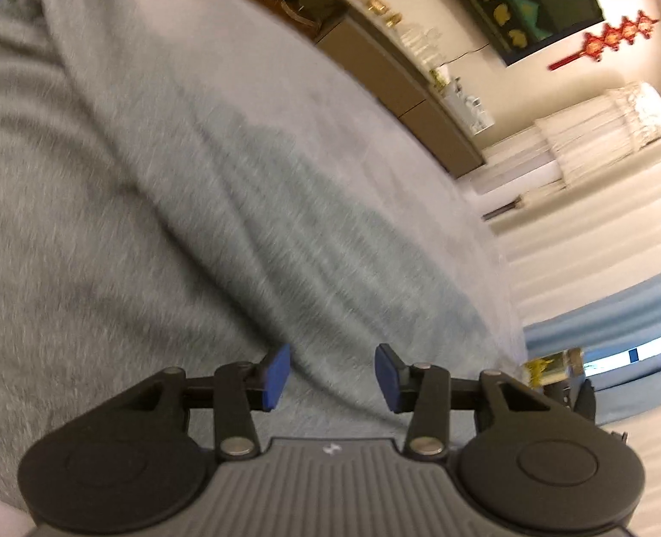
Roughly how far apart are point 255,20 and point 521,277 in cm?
201.2

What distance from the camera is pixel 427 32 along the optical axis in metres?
1.22

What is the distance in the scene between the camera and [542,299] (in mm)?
1592

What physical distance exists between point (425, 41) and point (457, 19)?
0.843ft

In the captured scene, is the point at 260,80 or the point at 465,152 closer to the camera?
the point at 260,80

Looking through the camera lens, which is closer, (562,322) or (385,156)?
(385,156)

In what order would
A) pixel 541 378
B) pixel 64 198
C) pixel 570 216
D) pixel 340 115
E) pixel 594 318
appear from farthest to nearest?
pixel 570 216, pixel 594 318, pixel 541 378, pixel 340 115, pixel 64 198

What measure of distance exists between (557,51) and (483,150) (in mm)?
880

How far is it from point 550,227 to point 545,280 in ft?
1.22

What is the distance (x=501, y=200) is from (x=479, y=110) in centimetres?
59.1

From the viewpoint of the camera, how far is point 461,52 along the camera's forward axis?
1352 mm

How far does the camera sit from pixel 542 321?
1.52 meters

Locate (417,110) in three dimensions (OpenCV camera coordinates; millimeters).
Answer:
(419, -772, 1387)

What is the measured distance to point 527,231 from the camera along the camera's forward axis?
6.005 feet

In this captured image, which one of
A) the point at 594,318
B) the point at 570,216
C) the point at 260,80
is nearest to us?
the point at 260,80

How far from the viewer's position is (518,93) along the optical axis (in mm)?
1515

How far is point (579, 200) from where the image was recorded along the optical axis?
1.57 m

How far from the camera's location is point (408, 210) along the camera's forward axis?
33.1cm

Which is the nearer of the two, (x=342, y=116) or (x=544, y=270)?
(x=342, y=116)

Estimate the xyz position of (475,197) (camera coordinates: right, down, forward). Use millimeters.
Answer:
(893, -446, 1806)

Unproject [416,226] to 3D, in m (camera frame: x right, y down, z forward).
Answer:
(0.091, -0.045, 0.330)

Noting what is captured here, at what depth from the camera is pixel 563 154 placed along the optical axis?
1412 millimetres

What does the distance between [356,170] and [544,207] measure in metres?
2.06
